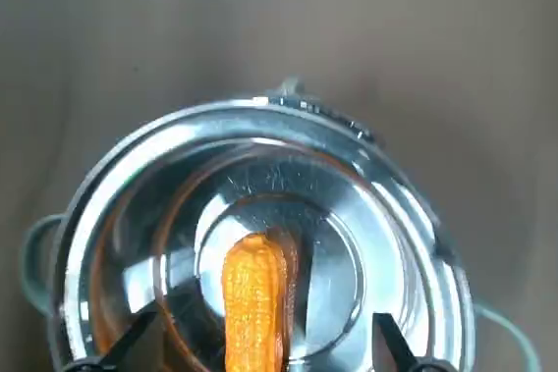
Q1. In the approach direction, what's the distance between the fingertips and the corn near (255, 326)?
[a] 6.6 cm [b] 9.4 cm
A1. [b]

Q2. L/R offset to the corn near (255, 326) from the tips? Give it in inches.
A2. Left: 0.6 in.

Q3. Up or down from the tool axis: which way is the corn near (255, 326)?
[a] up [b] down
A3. [b]

